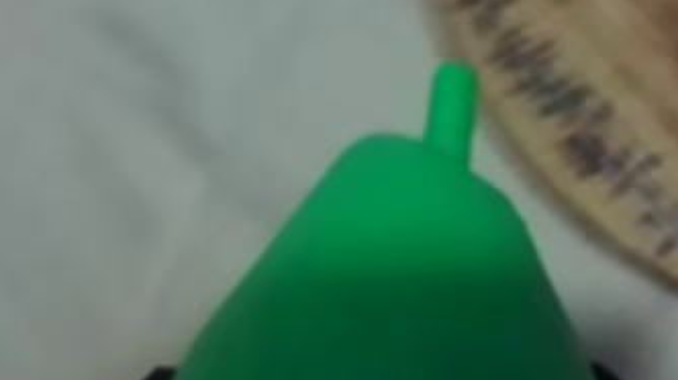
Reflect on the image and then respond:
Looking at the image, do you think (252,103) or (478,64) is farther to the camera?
(252,103)

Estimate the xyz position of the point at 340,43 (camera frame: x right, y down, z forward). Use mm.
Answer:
(0, -59, 318)

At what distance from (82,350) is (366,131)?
0.172 meters

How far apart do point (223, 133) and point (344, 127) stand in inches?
2.15

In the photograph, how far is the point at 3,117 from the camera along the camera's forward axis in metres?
0.380

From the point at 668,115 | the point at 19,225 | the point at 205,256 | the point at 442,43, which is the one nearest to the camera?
the point at 668,115

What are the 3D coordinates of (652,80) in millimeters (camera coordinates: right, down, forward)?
(114, -40, 271)

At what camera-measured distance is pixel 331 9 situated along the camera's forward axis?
0.320m

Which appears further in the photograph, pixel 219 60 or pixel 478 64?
pixel 219 60

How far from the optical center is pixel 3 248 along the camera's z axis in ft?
1.237

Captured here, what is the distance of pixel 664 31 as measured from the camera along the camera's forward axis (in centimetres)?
27.0

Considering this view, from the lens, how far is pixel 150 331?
0.345 m

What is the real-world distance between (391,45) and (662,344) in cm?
15.7

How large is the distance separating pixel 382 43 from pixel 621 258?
4.93 inches

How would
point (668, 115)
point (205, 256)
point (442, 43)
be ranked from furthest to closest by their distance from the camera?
1. point (205, 256)
2. point (442, 43)
3. point (668, 115)

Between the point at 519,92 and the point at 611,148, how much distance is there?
0.039m

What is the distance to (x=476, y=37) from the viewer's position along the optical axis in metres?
0.290

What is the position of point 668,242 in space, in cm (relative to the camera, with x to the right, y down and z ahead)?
(11.8, 1.9, 26.7)

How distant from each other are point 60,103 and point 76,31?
0.117 feet

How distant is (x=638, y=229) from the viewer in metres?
0.270

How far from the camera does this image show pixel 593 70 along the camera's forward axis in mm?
277

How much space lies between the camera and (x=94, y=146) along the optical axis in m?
0.358
